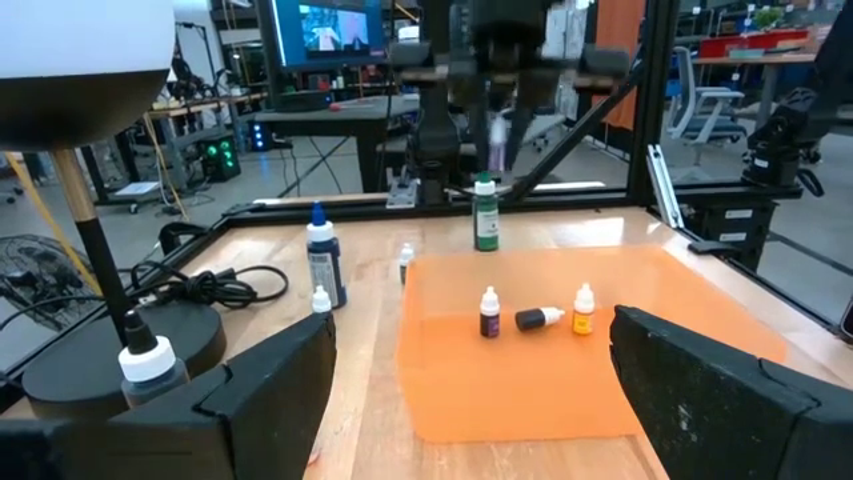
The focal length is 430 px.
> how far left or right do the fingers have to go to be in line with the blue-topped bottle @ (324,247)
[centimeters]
My estimate is 12.2 centimeters to the left.
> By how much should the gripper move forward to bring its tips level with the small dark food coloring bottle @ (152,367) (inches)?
About 4.3 inches along the axis.
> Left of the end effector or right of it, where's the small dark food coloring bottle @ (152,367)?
From what I can see, left.
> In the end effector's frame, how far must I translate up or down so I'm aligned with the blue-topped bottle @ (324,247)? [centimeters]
For the arm to point straight at the blue-topped bottle @ (324,247), its up/down shift in the tool frame is 10.2 centimeters down.
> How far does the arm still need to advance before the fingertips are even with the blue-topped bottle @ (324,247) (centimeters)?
About 32.7 centimeters along the axis.
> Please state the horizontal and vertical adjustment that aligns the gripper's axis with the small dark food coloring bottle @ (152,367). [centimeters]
Move 16.9 centimeters to the left and 9.4 centimeters down.
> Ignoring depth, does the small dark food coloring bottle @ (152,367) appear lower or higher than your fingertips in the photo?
The small dark food coloring bottle @ (152,367) is lower in the photo.
